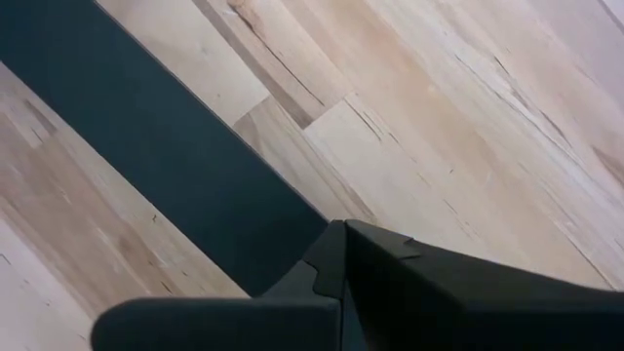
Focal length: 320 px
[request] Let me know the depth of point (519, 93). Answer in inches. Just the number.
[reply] 8.3
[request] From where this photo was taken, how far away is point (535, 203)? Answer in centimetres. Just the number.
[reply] 20.8
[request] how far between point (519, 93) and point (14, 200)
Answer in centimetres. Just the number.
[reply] 33.0
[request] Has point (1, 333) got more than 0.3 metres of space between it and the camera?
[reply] Nope.
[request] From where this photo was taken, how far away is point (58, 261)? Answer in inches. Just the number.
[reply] 7.4
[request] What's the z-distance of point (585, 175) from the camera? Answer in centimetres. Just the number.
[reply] 21.1
